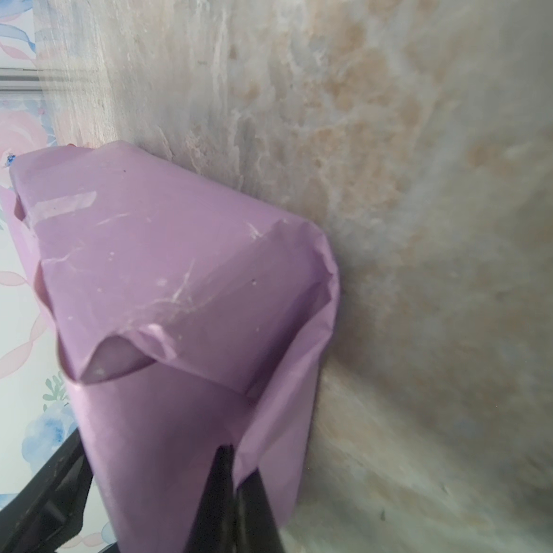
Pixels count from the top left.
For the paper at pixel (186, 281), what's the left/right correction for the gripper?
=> That's 10 millimetres to the left.
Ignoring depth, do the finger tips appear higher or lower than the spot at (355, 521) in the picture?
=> The finger tips are higher in the picture.
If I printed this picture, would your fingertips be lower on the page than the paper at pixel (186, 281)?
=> Yes.
